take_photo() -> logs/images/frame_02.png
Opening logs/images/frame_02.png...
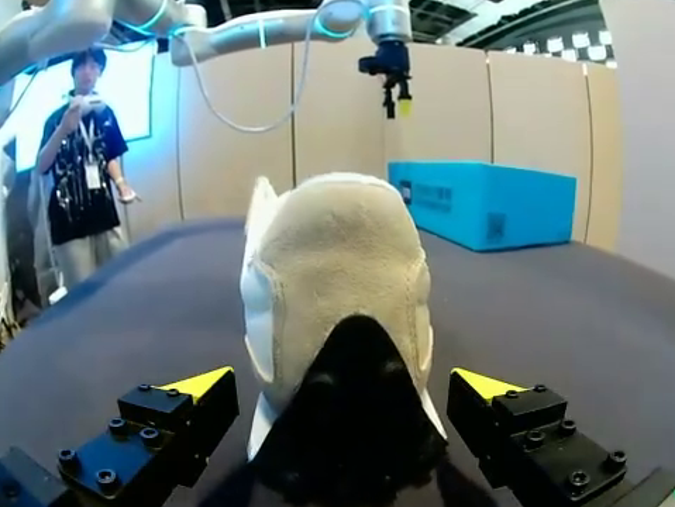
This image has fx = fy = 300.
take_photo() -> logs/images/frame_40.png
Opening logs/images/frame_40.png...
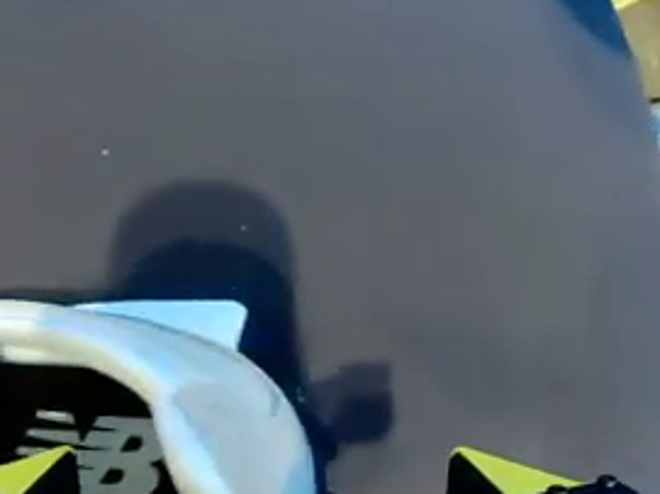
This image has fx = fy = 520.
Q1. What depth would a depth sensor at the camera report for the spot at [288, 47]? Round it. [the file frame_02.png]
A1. About 161 cm.

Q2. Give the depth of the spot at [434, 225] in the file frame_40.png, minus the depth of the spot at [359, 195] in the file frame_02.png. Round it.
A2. 14 cm.

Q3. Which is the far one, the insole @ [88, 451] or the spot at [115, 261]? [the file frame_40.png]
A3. The spot at [115, 261].

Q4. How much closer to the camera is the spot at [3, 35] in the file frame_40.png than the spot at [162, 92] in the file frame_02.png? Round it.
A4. 135 cm.

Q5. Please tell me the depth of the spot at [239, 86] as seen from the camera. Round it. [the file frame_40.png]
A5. About 21 cm.

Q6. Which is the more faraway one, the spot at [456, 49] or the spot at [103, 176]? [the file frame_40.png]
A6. The spot at [456, 49].

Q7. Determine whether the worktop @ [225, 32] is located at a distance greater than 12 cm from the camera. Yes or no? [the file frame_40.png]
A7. Yes.

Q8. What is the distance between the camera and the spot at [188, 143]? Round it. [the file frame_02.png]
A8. About 173 cm.

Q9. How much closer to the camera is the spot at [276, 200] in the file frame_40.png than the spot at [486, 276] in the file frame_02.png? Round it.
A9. 13 cm.

